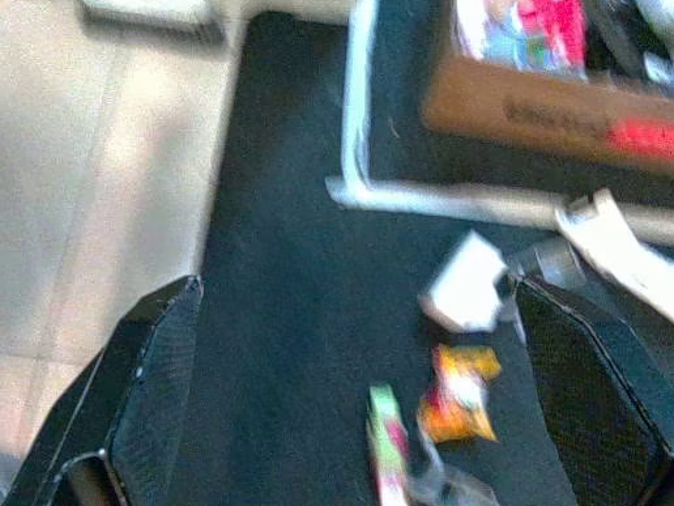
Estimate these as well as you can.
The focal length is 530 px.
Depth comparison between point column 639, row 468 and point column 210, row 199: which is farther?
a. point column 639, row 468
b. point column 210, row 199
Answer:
b. point column 210, row 199
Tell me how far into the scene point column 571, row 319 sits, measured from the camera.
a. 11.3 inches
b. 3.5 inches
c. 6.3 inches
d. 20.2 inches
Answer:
b. 3.5 inches
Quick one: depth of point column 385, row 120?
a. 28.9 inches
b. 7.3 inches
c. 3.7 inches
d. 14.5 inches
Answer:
a. 28.9 inches
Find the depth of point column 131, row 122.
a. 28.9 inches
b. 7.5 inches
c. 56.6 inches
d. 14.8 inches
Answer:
a. 28.9 inches
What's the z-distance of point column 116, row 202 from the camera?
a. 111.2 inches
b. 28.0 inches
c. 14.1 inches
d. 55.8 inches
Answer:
b. 28.0 inches
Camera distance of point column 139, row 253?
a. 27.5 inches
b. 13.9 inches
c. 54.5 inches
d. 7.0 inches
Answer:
a. 27.5 inches
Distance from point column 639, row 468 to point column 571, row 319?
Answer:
1.0 inches.
